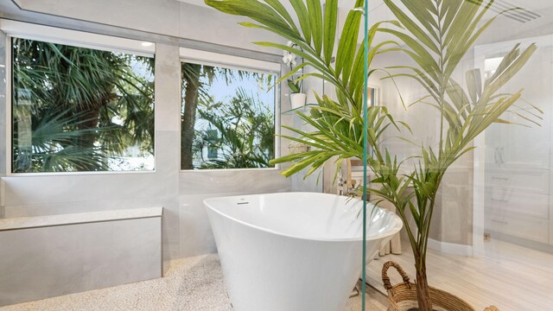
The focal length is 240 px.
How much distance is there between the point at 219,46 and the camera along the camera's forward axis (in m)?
2.55

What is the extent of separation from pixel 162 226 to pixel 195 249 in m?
0.48

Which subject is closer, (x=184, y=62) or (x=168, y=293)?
(x=168, y=293)

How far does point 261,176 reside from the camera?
2.76 metres

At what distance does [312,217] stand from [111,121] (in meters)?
2.06

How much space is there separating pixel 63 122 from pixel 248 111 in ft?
5.61

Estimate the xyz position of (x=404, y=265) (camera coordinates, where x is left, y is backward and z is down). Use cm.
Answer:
(-56, -106, 48)

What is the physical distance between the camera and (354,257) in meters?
1.07

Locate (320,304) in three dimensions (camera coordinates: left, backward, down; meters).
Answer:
(-0.21, -1.15, 0.70)

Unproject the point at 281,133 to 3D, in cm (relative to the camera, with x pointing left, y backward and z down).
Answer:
(-6, -290, -26)

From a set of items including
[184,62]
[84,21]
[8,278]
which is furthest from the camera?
[184,62]

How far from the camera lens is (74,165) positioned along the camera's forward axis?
7.12 ft

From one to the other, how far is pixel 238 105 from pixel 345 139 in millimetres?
2092

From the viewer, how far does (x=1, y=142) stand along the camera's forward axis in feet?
6.30

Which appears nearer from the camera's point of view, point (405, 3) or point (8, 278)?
point (405, 3)

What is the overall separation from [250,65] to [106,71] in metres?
1.38

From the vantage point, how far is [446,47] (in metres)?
0.70

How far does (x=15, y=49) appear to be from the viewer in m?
2.02

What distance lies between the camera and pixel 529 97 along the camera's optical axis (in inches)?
23.9

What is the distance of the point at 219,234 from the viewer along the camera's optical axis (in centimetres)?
156

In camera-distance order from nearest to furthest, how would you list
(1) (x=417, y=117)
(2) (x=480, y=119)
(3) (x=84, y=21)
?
1. (2) (x=480, y=119)
2. (1) (x=417, y=117)
3. (3) (x=84, y=21)

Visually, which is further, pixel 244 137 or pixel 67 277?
pixel 244 137

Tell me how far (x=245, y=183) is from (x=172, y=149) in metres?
0.83
